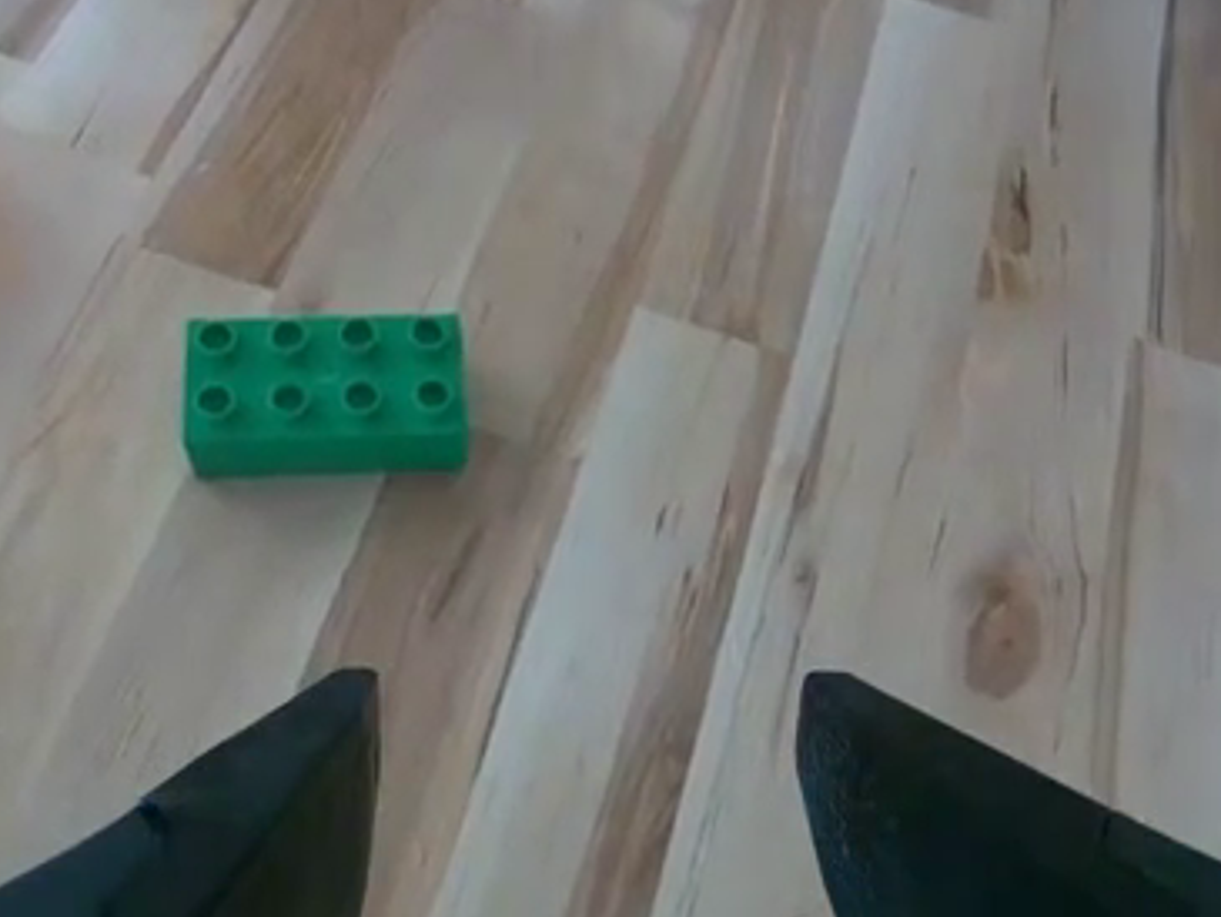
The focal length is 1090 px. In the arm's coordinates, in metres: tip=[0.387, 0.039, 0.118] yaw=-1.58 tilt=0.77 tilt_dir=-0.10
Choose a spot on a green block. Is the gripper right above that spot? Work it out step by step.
Green block: pixel (319, 393)
Spot straight below the gripper: (507, 881)
Error right in the picture: about -0.045 m
Error up in the picture: about 0.105 m
Picture right, in the arm's axes = (cos(yaw), sin(yaw)) = (cos(-1.58), sin(-1.58)) = (-0.009, -1.000)
Picture up, in the arm's axes = (-sin(yaw), cos(yaw)) = (1.000, -0.009)
Move = error right * picture right + error up * picture up = -0.045 * (-0.009, -1.000) + 0.105 * (1.000, -0.009) = (0.105, 0.044) m
Target = tip + move = (0.387, 0.039) + (0.105, 0.044) = (0.492, 0.083) m
Distance to move = sqrt(0.105^2 + 0.044^2) = 0.114 m
Lined up (within 0.02 m)? 0.114 >= 0.02, so no
